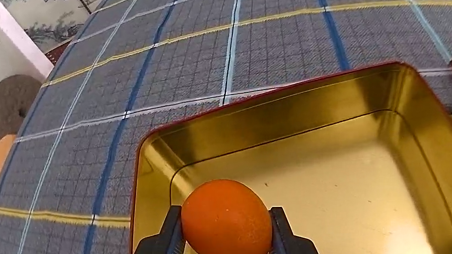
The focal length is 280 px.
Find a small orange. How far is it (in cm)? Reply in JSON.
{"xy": [224, 218], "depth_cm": 9.9}
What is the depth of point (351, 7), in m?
0.251
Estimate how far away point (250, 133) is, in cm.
17.8
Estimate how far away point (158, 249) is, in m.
0.087
